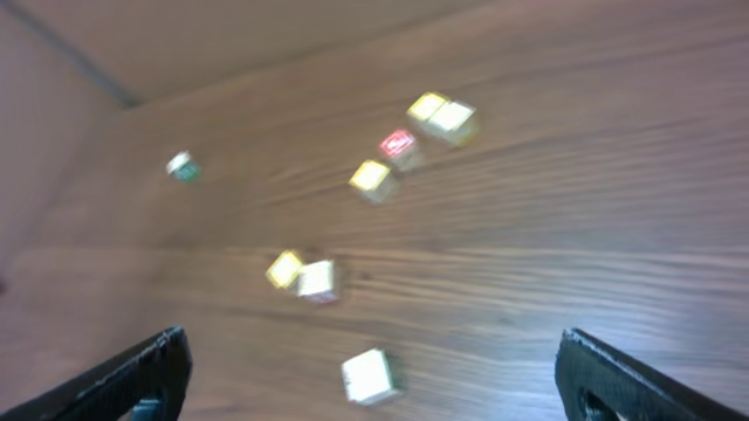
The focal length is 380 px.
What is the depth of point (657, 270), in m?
0.268
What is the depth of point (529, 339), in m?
0.283
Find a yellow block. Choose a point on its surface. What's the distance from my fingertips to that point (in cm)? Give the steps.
Where the fingertips would meet: at (370, 348), depth ≈ 9.5 cm
Yellow block: at (427, 104), depth ≈ 41.2 cm
Ahead = object depth - fingertip depth = 41.2 - 9.5 = 31.7 cm
Right of the fingertips ≈ 6.2 cm
Down from the fingertips ≈ -14.8 cm
Straight-line distance = √(ahead² + right² + down²) = √(31.7² + 6.2² + (-14.8)²) = 35.5 cm
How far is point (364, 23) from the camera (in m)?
0.597
